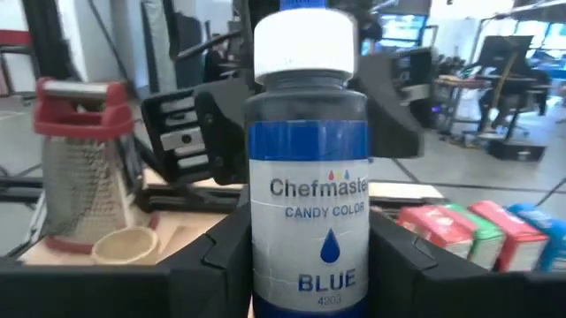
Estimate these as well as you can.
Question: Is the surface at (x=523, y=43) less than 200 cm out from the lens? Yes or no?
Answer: No

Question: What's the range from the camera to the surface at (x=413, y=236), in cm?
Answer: Seen from the camera, the surface at (x=413, y=236) lies at a depth of 7.4 cm.

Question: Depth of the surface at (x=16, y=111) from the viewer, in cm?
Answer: Along the camera's viewing axis, the surface at (x=16, y=111) is 411.9 cm out.

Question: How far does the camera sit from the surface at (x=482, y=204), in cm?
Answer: Looking through the camera, the surface at (x=482, y=204) is about 36.7 cm away.

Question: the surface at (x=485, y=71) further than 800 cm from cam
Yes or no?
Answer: No

